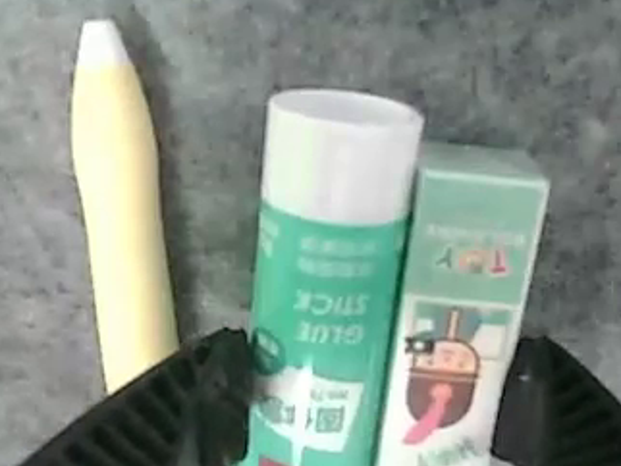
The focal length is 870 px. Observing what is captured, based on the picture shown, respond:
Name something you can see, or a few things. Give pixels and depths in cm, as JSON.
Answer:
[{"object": "glue stick", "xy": [309, 451], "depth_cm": 12.4}]

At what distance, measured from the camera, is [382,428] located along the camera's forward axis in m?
0.13

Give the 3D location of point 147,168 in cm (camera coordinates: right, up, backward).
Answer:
(-2.3, 0.9, -12.1)

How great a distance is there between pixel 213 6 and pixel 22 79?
0.093ft

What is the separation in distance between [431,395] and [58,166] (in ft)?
0.20

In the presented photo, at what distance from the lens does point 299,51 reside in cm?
11.5

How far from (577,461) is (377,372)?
32mm

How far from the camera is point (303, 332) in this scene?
4.67 inches

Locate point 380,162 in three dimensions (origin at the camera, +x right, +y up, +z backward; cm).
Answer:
(0.9, 0.9, -10.9)

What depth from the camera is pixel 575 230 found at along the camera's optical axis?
0.12 meters

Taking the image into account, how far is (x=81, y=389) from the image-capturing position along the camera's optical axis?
0.14 meters

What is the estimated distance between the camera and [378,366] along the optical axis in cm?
12.3

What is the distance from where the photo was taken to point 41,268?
128mm

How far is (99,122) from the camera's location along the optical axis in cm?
11.8

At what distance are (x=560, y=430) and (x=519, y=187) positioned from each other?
31 mm
